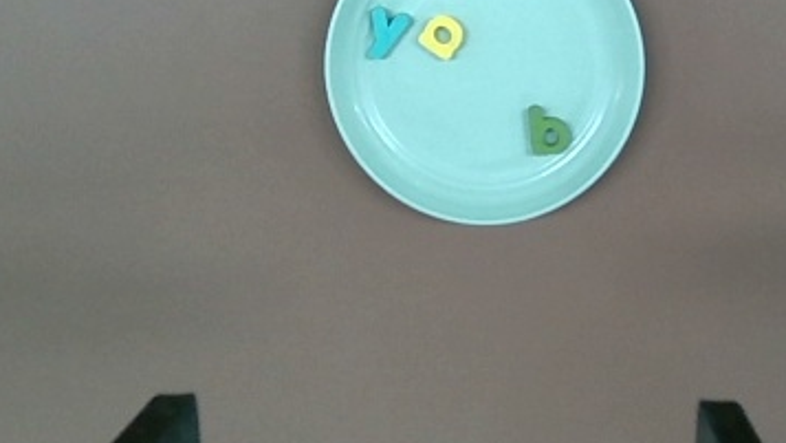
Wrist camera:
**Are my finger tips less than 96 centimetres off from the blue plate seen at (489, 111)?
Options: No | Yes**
Yes

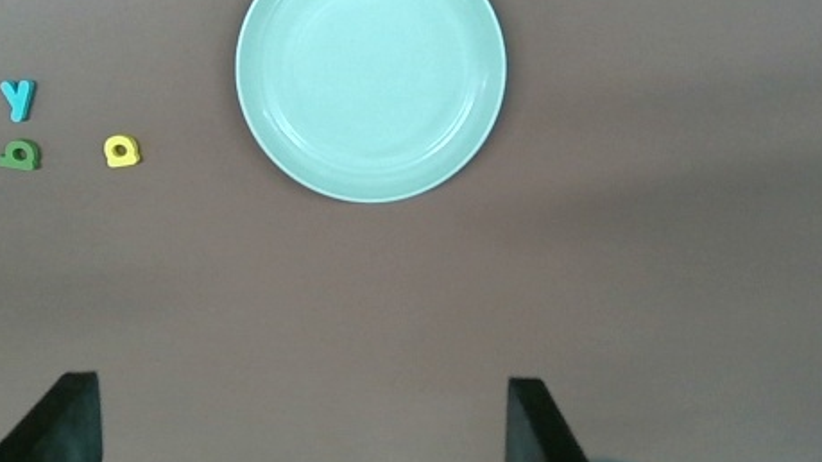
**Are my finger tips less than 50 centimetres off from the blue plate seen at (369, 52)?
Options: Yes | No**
Yes

